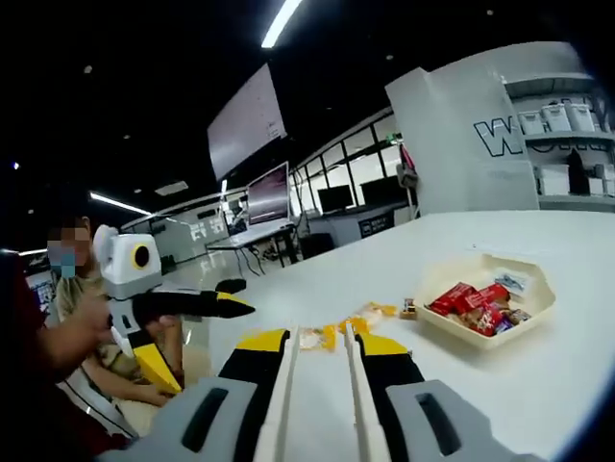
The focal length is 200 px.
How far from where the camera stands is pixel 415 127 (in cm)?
222.6

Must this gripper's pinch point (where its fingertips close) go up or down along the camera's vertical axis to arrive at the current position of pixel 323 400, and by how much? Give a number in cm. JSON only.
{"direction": "down", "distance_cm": 9.7}

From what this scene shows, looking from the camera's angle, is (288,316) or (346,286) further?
(346,286)

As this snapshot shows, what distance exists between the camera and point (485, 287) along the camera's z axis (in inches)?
8.87

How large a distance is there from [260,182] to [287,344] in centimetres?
91.5

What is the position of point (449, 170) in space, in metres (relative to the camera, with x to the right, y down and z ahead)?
(1.640, -0.895, 2.080)

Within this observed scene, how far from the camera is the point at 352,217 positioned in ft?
7.662

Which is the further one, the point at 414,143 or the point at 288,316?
the point at 414,143

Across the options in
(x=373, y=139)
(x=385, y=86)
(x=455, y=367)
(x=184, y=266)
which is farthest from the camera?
(x=184, y=266)

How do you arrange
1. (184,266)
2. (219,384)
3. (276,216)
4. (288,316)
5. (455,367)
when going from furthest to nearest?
1. (184,266)
2. (276,216)
3. (288,316)
4. (455,367)
5. (219,384)

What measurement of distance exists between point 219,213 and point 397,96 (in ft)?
16.539

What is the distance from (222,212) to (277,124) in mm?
5218

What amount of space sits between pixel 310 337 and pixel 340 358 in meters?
0.050

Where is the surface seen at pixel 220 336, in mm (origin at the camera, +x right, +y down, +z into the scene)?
(-176, 169, 303)

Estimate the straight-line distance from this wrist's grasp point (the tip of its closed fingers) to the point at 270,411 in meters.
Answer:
0.088

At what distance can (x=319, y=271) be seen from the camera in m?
0.552

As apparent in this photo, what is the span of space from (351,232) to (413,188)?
1105 mm

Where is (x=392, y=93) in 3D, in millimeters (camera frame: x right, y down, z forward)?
(1073, -2174, 2267)

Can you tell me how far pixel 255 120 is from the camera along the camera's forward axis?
26.05 inches

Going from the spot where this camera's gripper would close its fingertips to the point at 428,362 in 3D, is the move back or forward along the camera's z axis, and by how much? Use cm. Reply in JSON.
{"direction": "forward", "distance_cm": 3.4}

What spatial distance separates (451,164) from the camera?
2037 mm

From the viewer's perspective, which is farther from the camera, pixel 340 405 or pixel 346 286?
pixel 346 286

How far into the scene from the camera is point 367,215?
7.711 ft

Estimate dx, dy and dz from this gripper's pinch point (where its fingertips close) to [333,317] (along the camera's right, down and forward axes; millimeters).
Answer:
(12, 65, 181)

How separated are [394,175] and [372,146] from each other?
0.907m

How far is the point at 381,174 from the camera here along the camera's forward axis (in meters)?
3.765

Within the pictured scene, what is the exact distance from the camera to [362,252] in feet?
2.116
